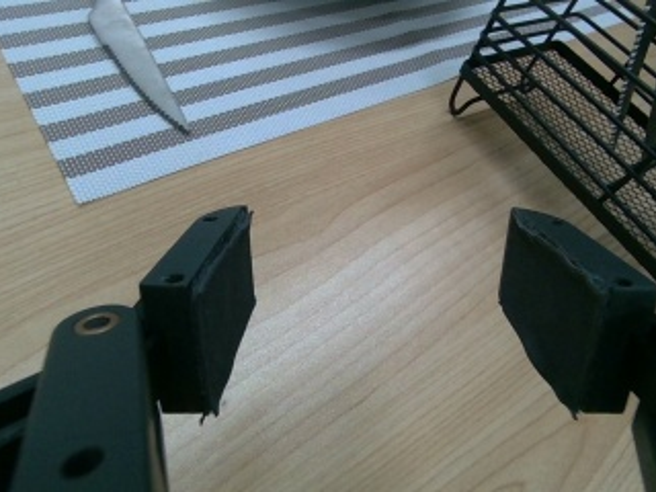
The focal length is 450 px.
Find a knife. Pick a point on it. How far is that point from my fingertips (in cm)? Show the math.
Where the fingertips would meet: at (370, 226), depth ≈ 10.8 cm
Knife: at (136, 68), depth ≈ 22.3 cm
Ahead = object depth − fingertip depth = 22.3 − 10.8 = 11.5 cm
Right of the fingertips ≈ -11.3 cm
Down from the fingertips ≈ -8.5 cm
Straight-line distance = √(ahead² + right² + down²) = √(11.5² + (-11.3)² + (-8.5)²) = 18.2 cm
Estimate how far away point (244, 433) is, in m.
0.146
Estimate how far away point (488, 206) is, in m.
0.222
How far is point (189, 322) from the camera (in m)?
0.074
